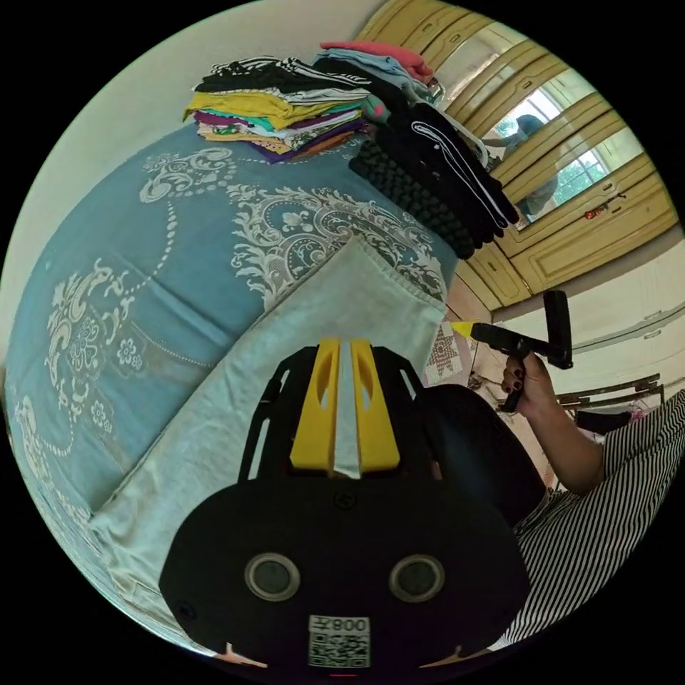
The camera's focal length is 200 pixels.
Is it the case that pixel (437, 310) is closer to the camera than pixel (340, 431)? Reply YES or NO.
NO

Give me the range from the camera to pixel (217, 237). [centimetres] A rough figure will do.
28 cm

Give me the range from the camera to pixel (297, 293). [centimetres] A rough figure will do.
31 cm

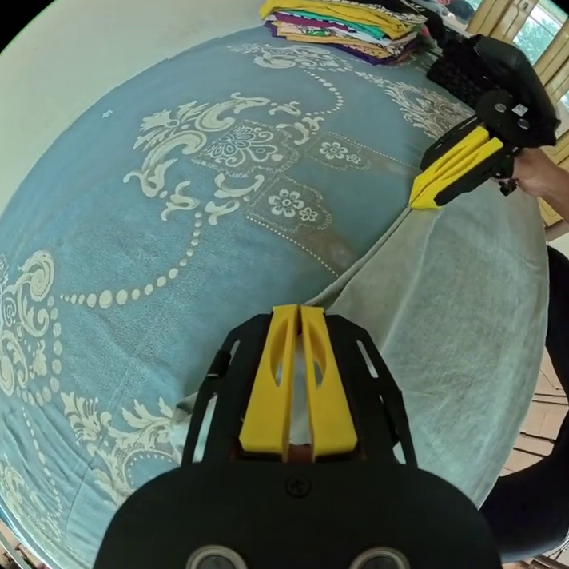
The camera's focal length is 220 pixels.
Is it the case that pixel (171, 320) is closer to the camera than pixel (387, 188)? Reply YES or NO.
YES

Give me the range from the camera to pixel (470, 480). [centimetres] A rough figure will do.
15 cm

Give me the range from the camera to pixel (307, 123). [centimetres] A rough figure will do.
32 cm

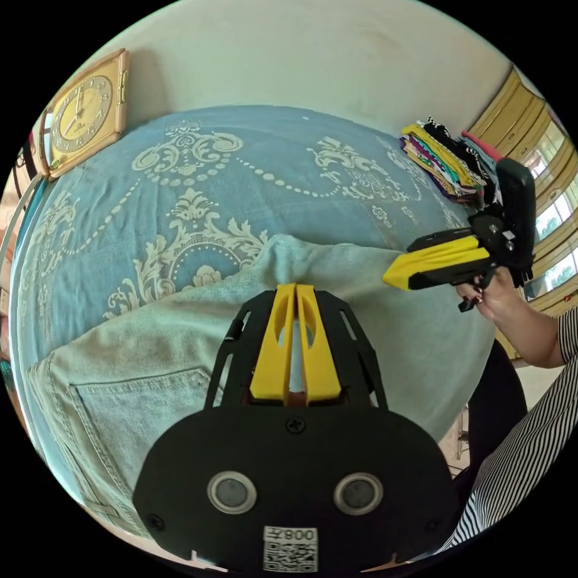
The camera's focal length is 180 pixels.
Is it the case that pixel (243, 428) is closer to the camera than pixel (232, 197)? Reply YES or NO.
YES

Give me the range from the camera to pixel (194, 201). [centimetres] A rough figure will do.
24 cm

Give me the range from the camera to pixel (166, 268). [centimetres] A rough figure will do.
20 cm

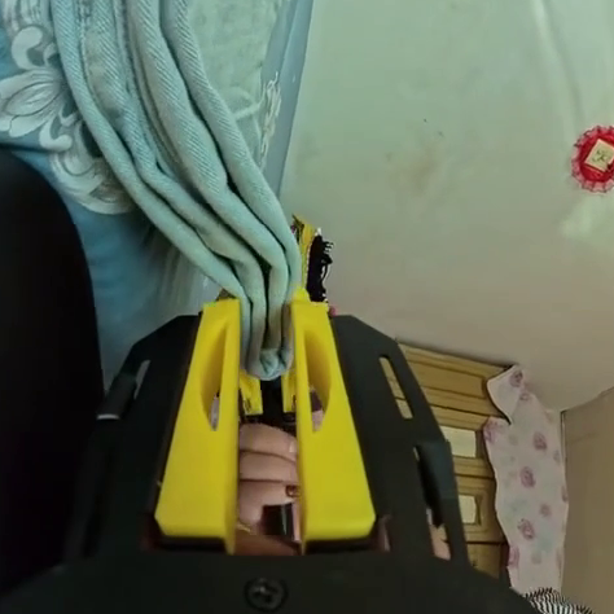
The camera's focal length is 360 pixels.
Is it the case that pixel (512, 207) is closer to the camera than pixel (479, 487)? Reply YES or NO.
YES

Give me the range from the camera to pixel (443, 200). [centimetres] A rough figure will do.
145 cm

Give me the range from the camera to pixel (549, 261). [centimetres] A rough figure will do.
158 cm

